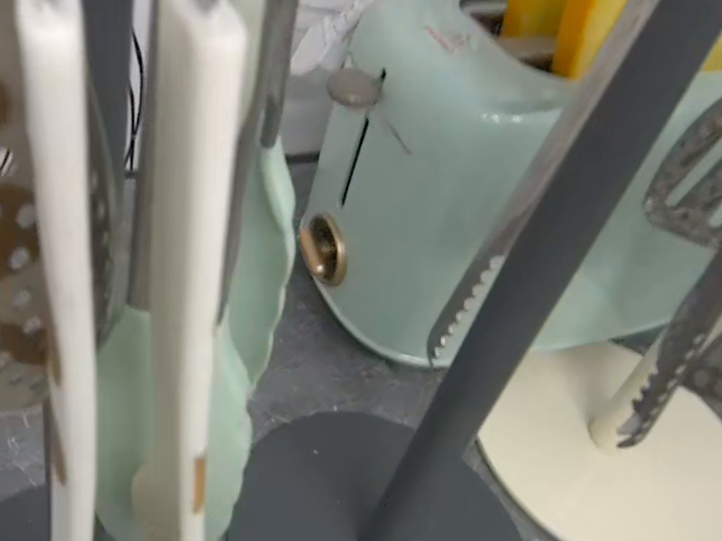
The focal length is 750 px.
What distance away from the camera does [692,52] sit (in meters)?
0.21

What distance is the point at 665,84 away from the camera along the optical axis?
0.21 m

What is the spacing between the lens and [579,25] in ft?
1.26

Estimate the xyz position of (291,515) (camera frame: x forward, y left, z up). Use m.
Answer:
(0.369, 0.037, -0.109)

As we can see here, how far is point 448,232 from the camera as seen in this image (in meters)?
0.38

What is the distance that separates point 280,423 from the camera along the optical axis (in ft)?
1.33

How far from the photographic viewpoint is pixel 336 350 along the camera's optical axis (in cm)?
45.0

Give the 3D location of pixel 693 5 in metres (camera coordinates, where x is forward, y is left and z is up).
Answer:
(0.202, -0.072, 0.058)

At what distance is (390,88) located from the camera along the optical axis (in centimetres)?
36.9

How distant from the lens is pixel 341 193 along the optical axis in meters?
0.42

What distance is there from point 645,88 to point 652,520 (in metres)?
0.27

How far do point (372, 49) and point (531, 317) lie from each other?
16.8 cm
